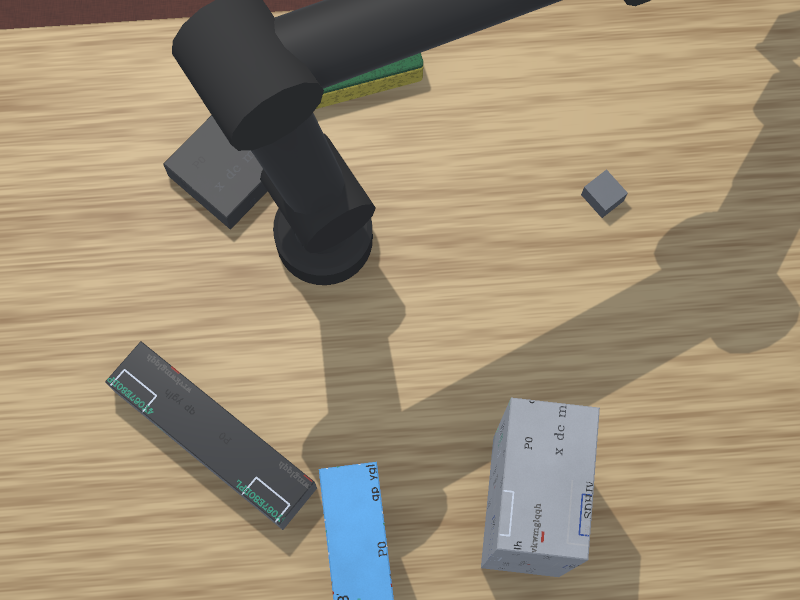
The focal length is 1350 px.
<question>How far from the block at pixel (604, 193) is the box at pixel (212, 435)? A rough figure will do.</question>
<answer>361 mm</answer>
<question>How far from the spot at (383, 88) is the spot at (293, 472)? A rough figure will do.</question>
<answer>328 mm</answer>
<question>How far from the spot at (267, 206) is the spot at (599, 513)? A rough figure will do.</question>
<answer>356 mm</answer>
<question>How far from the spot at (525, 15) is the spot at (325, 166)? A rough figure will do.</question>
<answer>335 mm</answer>
